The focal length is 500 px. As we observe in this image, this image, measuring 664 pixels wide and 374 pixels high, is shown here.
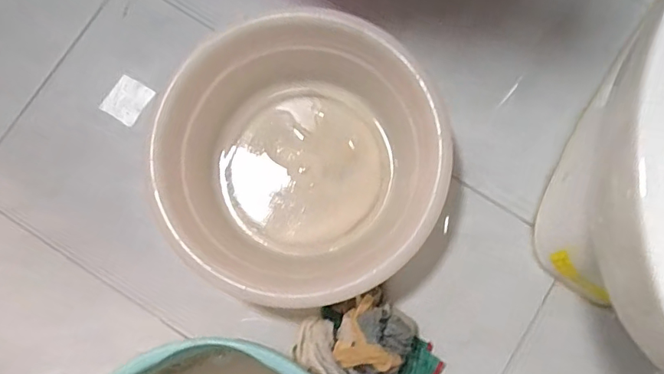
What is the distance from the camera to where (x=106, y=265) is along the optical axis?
75.2cm

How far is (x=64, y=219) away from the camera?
0.750 meters

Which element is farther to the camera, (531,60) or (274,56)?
(531,60)

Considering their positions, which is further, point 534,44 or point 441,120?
point 534,44

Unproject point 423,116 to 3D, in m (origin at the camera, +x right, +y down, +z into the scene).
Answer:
(0.119, -0.091, 0.648)

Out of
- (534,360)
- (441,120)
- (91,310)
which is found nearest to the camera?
(441,120)

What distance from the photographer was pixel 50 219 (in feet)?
2.440

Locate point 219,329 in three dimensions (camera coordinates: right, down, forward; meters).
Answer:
(-0.167, 0.212, 0.754)

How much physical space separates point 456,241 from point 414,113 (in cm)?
20.3

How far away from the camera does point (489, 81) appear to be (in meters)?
0.791

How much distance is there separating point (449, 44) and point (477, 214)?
0.942 feet

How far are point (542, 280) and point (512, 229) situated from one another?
0.270ft

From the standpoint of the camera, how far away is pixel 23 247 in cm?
74.9

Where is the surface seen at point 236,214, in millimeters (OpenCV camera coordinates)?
(-136, 40, 723)

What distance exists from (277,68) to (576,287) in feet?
1.682

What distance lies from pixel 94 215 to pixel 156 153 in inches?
7.39

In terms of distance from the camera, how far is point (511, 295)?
2.348 ft

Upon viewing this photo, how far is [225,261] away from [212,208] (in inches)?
3.31

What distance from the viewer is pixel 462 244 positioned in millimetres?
730

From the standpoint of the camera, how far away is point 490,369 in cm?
69.7

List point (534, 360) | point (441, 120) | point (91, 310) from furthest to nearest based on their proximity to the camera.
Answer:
point (91, 310) > point (534, 360) > point (441, 120)

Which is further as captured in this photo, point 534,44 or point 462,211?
point 534,44

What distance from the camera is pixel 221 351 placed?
0.623 m
